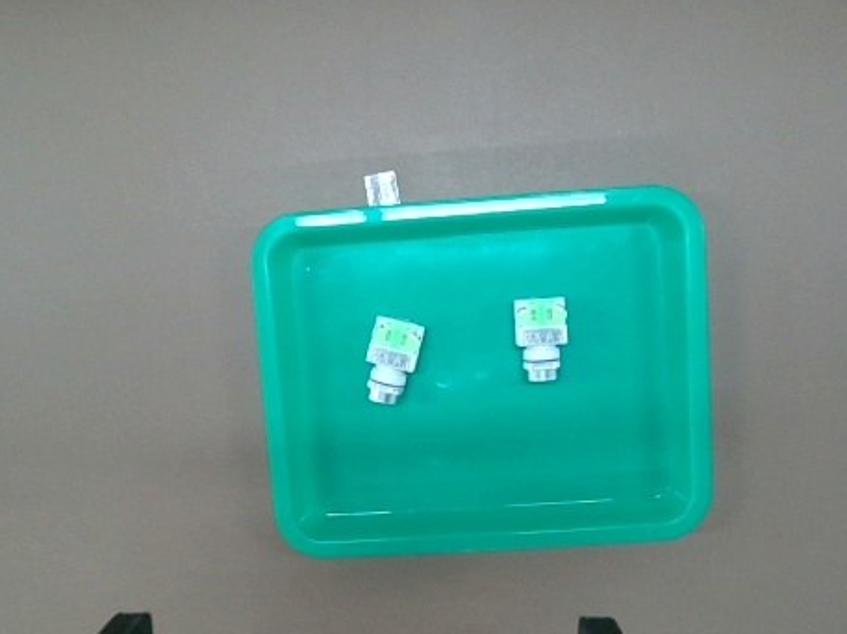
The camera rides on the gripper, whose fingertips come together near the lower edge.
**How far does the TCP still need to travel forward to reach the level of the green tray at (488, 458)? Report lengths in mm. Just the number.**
398

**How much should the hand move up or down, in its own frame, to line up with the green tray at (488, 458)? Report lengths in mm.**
down by 50

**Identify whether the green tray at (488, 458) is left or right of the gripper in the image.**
right

